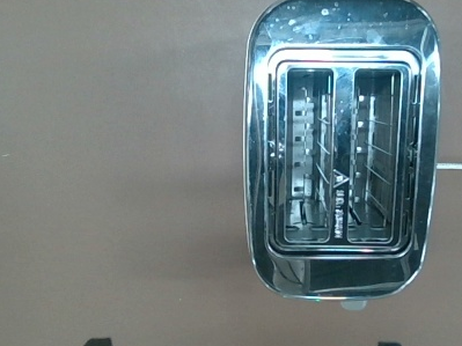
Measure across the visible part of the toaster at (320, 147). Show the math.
Actual size ≈ 15.4 cm
Opposite edges: (245, 145), (436, 151)
Size in the image = √((436 − 245)² + (151 − 145)²) = 191 px
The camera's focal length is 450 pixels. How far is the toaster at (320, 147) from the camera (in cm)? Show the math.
Distance = focal length × actual size / size in the image = 450 × 15.4 / 191 = 36.3 cm
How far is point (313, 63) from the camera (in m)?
0.34
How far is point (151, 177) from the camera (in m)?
0.55
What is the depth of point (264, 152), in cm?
35.9
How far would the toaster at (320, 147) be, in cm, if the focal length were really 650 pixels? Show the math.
Distance = focal length × actual size / size in the image = 650 × 15.4 / 191 = 52.4 cm
